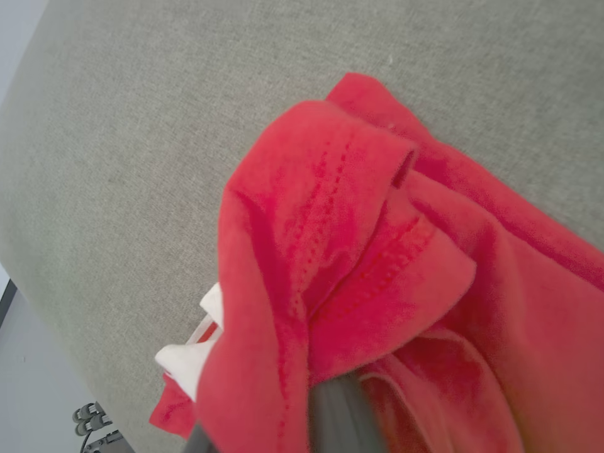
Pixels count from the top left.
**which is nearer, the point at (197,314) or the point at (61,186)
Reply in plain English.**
The nearer one is the point at (197,314).

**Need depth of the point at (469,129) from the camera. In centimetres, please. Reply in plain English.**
Approximately 12.7 centimetres.

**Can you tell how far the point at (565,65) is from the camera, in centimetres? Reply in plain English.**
The point at (565,65) sits about 11.9 centimetres away.

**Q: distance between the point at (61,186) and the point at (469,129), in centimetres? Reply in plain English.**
28.2 centimetres or so.

